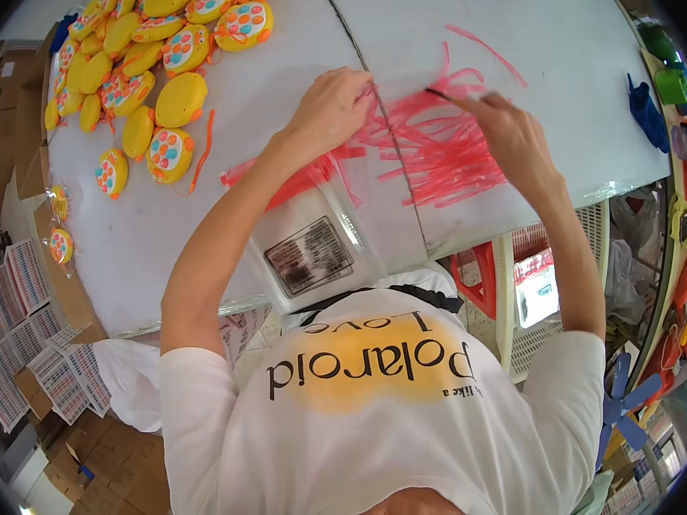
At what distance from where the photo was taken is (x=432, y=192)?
31.9 centimetres

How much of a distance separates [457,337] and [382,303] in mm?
94

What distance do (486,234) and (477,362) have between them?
0.199 metres

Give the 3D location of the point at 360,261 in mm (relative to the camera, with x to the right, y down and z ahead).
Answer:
(21, 5, 341)

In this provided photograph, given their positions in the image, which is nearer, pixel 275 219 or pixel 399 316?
pixel 399 316

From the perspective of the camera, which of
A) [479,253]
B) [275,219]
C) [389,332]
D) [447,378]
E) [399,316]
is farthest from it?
[479,253]

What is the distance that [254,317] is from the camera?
855 millimetres

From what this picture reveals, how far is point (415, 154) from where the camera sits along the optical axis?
0.308 meters

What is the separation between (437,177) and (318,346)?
245 millimetres

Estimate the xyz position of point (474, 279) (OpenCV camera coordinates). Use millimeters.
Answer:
(584, 95, 1083)

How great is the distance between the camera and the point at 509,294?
17.90 inches

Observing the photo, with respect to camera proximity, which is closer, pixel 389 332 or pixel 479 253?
pixel 389 332

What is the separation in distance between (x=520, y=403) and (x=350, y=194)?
0.279m

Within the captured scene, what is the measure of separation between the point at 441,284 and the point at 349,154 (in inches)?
9.19

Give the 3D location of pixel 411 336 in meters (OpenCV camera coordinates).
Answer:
(0.057, 0.065, 0.210)

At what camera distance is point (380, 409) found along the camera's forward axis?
16.9 centimetres

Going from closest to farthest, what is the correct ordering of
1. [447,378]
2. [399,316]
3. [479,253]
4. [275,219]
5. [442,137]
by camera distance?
1. [447,378]
2. [399,316]
3. [442,137]
4. [275,219]
5. [479,253]

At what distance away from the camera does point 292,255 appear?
1.146 feet

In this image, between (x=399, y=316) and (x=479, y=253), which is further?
(x=479, y=253)

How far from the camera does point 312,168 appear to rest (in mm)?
300

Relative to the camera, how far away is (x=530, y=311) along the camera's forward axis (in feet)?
1.792

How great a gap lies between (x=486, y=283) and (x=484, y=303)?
0.092 metres

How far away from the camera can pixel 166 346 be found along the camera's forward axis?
20.0 centimetres
